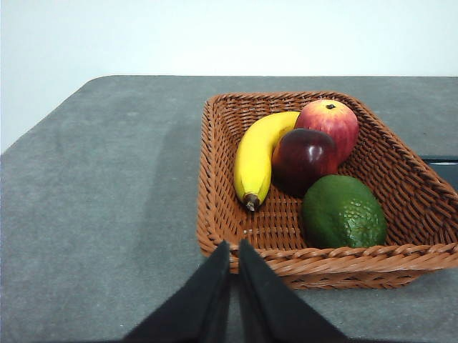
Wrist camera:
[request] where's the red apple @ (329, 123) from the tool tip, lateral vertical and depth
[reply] Right: 0.097 meters, up: 0.000 meters, forward: 0.227 meters
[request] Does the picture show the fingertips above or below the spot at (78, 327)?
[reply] Above
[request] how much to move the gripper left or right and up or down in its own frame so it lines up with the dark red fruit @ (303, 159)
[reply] Right: 0.063 meters, down: 0.024 meters
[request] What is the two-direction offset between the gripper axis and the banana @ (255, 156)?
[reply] Right: 0.020 meters, down: 0.027 meters
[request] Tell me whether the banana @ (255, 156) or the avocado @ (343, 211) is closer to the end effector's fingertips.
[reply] The avocado
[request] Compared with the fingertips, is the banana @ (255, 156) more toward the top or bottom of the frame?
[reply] Top
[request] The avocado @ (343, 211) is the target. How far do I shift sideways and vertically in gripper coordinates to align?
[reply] Right: 0.077 meters, down: 0.038 meters
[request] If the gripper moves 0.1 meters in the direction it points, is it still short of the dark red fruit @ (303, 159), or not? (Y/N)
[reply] Y
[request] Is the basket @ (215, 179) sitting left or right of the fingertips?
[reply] Left
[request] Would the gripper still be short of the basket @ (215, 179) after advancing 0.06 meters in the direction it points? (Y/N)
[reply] Y
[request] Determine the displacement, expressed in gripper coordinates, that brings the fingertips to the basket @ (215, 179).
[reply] Left: 0.016 meters, down: 0.026 meters, forward: 0.138 meters
